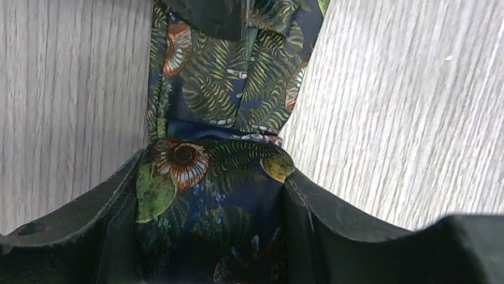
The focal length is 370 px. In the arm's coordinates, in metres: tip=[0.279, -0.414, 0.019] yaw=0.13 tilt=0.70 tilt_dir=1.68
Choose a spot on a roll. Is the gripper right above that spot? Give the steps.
Roll: at (208, 215)
Going straight down, the gripper lands at: (210, 158)
Offset right in the picture ~ -0.001 m
Offset up in the picture ~ -0.001 m
Picture right, in the arm's axes = (cos(yaw), sin(yaw)) = (cos(0.13), sin(0.13)) = (0.992, 0.130)
Picture up, in the arm's axes = (-sin(yaw), cos(yaw)) = (-0.130, 0.992)
Move = offset right * picture right + offset up * picture up = -0.001 * (0.992, 0.130) + (-0.001) * (-0.130, 0.992) = (-0.001, -0.001) m
New position = tip + move = (0.279, -0.414) + (-0.001, -0.001) = (0.278, -0.415) m
Distance to move = sqrt((-0.001)**2 + (-0.001)**2) = 0.001 m
Lined up (within 0.02 m)? 0.001 < 0.02, so yes
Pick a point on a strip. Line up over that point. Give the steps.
Strip: at (246, 74)
Going straight down, the gripper lands at: (210, 158)
Offset right in the picture ~ 0.013 m
Offset up in the picture ~ 0.035 m
Picture right, in the arm's axes = (cos(yaw), sin(yaw)) = (cos(0.13), sin(0.13)) = (0.992, 0.130)
Picture up, in the arm's axes = (-sin(yaw), cos(yaw)) = (-0.130, 0.992)
Move = offset right * picture right + offset up * picture up = 0.013 * (0.992, 0.130) + 0.035 * (-0.130, 0.992) = (0.008, 0.036) m
New position = tip + move = (0.279, -0.414) + (0.008, 0.036) = (0.287, -0.378) m
Distance to move = sqrt(0.008**2 + 0.036**2) = 0.037 m
Lined up to begin with (within 0.02 m)? 0.037 >= 0.02, so no
